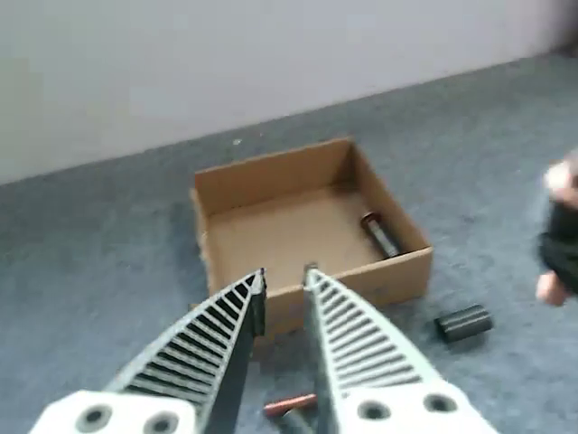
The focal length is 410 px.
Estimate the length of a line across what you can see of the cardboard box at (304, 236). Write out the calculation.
True size: about 15.5 cm
Edge pixels: (204, 261), (404, 213)
Apparent size = sqrt((404 - 204)^2 + (261 - 213)^2) = 206 px
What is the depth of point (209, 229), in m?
0.37
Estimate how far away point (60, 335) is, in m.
0.32
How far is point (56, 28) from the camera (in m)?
0.39
